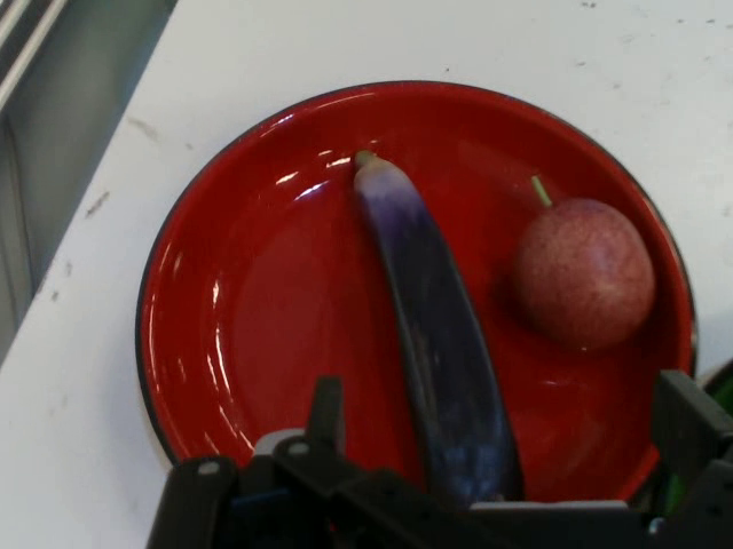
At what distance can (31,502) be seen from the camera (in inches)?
12.14

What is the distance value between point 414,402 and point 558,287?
0.077 m

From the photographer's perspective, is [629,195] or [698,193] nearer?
[629,195]

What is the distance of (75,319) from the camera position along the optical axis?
13.72 inches

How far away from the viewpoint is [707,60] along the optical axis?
0.404 metres

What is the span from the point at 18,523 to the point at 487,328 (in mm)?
227

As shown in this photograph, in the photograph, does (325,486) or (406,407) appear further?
(406,407)

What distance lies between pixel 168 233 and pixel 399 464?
0.151 metres

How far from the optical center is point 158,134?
0.401m

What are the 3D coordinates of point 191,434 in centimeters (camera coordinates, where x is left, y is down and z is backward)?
(7.4, 6.8, -29.4)

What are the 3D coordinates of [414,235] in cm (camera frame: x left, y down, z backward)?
(-2.2, -1.8, -32.0)

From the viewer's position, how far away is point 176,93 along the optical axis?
414 millimetres

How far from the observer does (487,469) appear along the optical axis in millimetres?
269

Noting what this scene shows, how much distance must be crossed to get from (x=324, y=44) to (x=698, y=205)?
9.16 inches

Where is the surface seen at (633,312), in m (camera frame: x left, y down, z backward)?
(-0.110, 0.016, -0.289)

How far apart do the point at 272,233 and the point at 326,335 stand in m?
0.065

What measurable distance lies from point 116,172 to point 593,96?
0.894 ft

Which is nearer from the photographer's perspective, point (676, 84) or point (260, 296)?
point (260, 296)

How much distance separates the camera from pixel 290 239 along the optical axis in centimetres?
36.1

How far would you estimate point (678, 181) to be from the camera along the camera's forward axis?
0.368m

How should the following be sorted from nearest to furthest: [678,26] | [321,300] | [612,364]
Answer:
[612,364]
[321,300]
[678,26]

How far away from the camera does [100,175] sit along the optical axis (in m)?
0.389

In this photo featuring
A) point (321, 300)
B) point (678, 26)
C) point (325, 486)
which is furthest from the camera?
point (678, 26)
